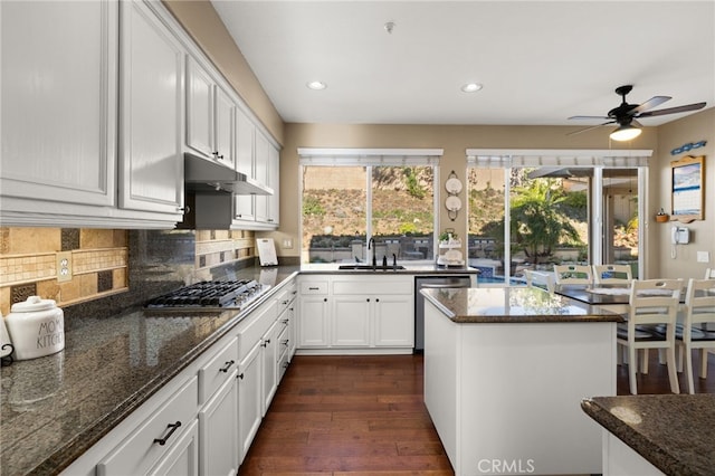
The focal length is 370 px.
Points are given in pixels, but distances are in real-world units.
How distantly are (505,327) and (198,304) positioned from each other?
153 centimetres

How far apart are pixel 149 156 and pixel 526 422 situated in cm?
208

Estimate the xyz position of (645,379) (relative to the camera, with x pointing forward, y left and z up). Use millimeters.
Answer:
(3152, -2466, -1212)

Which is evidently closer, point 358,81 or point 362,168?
point 358,81

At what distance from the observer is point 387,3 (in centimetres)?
214

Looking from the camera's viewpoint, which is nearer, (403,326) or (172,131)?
(172,131)

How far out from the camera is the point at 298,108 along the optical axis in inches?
154

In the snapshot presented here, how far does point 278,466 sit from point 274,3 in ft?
8.62

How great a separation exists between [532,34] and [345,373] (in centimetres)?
304

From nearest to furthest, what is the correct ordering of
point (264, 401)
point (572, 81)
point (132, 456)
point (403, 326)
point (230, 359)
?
point (132, 456) < point (230, 359) < point (264, 401) < point (572, 81) < point (403, 326)

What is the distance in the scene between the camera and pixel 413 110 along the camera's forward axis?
3.94 meters

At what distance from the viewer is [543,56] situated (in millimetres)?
2750

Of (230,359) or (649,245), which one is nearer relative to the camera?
(230,359)

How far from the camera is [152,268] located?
210 cm

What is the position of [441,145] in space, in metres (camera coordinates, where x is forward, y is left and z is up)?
(4.48, -1.03, 1.12)

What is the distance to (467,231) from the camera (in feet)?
14.9

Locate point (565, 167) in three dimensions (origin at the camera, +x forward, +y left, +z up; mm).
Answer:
(4508, -2554, 870)

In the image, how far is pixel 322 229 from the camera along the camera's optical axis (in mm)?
4531

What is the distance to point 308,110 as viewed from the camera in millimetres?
3936

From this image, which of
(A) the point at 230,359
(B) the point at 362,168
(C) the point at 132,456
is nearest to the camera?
(C) the point at 132,456

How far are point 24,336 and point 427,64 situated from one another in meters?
2.89

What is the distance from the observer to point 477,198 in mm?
4582

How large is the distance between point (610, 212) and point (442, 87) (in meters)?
2.92
